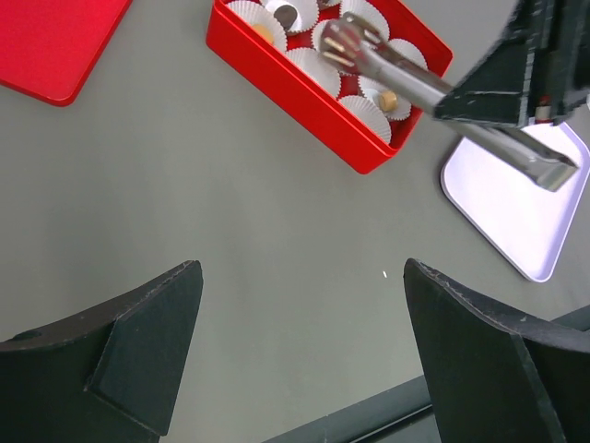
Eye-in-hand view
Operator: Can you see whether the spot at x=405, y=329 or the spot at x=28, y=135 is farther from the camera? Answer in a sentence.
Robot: The spot at x=405, y=329 sits farther back.
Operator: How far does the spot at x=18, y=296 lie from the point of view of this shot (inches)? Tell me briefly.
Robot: About 11.1 in from the camera.
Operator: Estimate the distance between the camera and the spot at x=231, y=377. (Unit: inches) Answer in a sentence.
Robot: It's about 12.8 in away.
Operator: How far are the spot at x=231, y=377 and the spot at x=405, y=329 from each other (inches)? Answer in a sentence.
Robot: They're about 7.8 in apart.
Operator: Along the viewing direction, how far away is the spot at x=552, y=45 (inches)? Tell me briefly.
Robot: Roughly 9.2 in from the viewpoint.
